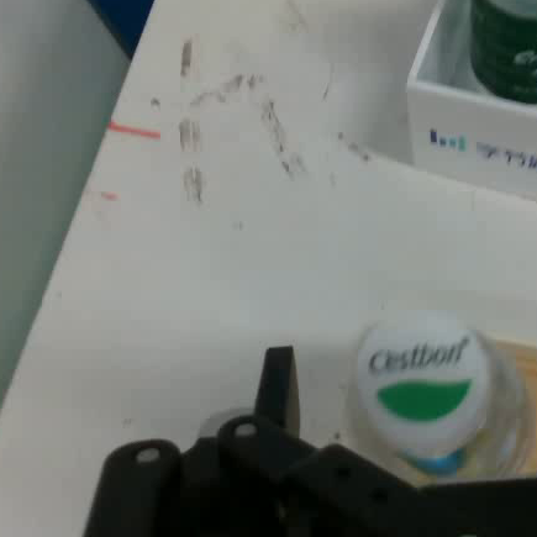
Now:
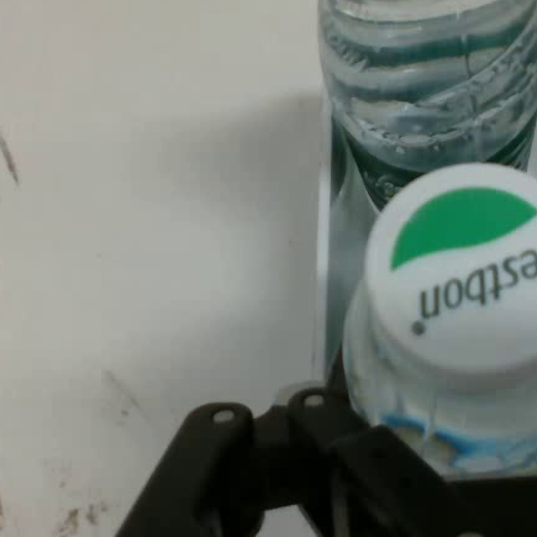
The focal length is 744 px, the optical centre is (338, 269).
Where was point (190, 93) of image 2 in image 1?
out of view
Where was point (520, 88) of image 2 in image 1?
out of view
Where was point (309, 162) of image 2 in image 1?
out of view
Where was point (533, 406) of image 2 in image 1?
out of view
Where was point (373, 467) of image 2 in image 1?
on the gripper
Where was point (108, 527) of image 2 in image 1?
[259, 93]
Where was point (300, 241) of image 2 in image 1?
out of view
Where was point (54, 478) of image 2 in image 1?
[231, 55]
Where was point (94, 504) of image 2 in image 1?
[254, 77]
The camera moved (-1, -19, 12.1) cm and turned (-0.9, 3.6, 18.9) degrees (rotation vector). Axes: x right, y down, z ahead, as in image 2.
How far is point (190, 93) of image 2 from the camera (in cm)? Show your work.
In image 1: out of view, so can't triangulate
Depth by eye: about 35.2 cm
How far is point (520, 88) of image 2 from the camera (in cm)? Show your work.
In image 1: out of view, so can't triangulate
Depth by eye: about 18.4 cm
